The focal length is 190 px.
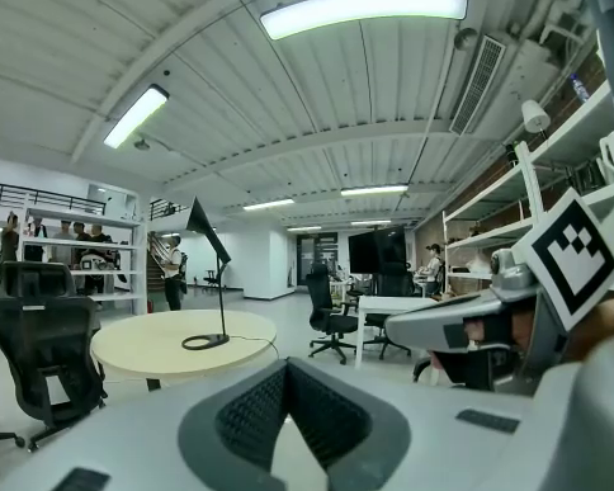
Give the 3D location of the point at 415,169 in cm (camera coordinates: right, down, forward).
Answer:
(215.2, -152.3, 352.2)

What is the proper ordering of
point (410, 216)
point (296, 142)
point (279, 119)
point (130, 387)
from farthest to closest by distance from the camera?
point (410, 216), point (296, 142), point (279, 119), point (130, 387)

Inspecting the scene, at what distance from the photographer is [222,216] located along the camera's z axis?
208.51 inches

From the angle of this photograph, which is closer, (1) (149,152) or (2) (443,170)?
(1) (149,152)

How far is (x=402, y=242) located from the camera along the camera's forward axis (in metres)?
2.679

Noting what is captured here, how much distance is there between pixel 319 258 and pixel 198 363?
198.17 inches

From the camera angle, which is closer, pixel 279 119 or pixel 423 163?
pixel 279 119

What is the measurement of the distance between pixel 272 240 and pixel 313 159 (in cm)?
275.1

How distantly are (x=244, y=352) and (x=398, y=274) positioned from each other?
2.498 metres

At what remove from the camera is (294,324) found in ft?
11.853

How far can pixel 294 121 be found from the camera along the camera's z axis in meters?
2.286

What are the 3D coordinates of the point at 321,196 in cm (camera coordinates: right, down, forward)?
(36.5, -121.8, 471.3)

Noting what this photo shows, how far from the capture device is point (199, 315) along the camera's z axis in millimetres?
1231

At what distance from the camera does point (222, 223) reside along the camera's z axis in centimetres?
586.7

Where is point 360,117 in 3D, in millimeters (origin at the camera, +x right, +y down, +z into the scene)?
(706, -1635, 2232)

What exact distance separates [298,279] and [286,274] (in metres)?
0.436

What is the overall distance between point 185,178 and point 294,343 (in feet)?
11.876

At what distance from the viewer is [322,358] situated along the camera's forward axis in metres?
2.132

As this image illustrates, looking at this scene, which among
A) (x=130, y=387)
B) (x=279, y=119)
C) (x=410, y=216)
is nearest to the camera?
(x=130, y=387)

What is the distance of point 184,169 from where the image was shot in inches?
122.68

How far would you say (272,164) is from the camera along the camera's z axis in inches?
131.47

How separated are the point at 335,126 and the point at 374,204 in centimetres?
316.3
